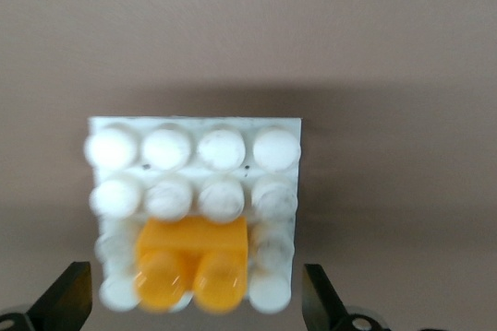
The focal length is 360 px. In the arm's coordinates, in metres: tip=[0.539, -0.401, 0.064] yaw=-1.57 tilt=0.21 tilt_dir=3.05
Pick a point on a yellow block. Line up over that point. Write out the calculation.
Yellow block: pixel (192, 266)
Going straight down, the gripper lands at: (201, 243)
Gap right in the picture ≈ -0.005 m
Gap up in the picture ≈ -0.011 m
Picture right, in the arm's axes = (cos(yaw), sin(yaw)) = (cos(-1.57), sin(-1.57)) = (0.001, -1.000)
Picture up, in the arm's axes = (-sin(yaw), cos(yaw)) = (1.000, 0.001)
Move = gap right × picture right + gap up × picture up = -0.005 × (0.001, -1.000) + (-0.011) × (1.000, 0.001) = (-0.011, 0.005) m
Target = tip + move = (0.539, -0.401) + (-0.011, 0.005) = (0.528, -0.396) m
Distance to move = √((-0.011)² + 0.005²) = 0.012 m
Lined up before moving (within 0.02 m)? 0.012 < 0.02, so yes
